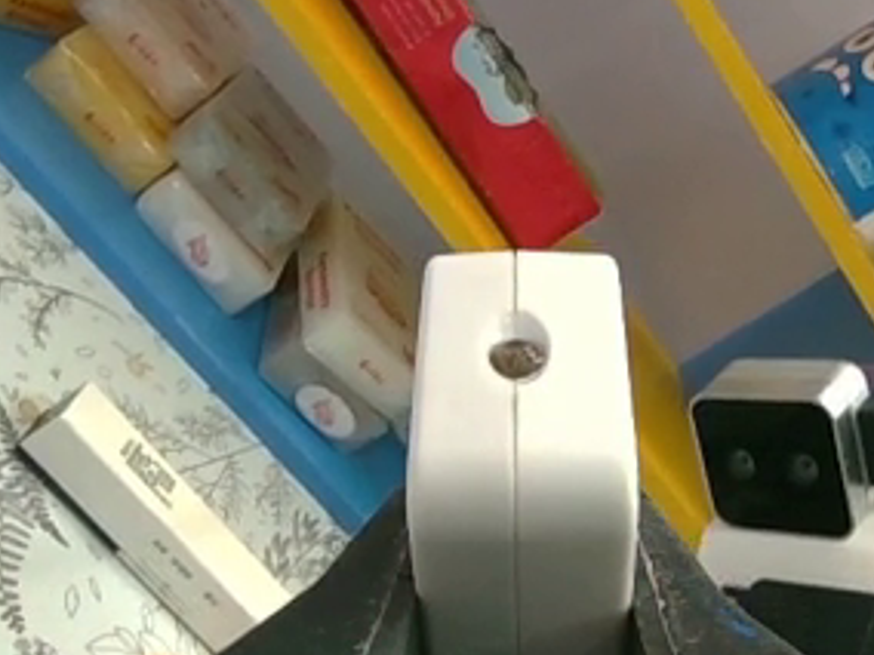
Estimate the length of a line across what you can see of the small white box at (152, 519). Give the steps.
Physical span ≈ 3.4 cm
Edges: (117, 552), (189, 486)
Apparent span = √((189 - 117)² + (552 - 486)²) = 98 px
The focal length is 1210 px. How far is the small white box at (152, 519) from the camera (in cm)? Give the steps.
Depth = focal length × physical span / apparent span = 1210 × 3.4 / 98 = 42.0 cm
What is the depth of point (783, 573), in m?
0.306
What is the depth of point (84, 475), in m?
0.413
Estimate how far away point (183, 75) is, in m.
0.555
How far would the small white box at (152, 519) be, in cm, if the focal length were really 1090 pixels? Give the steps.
Depth = focal length × physical span / apparent span = 1090 × 3.4 / 98 = 37.8 cm
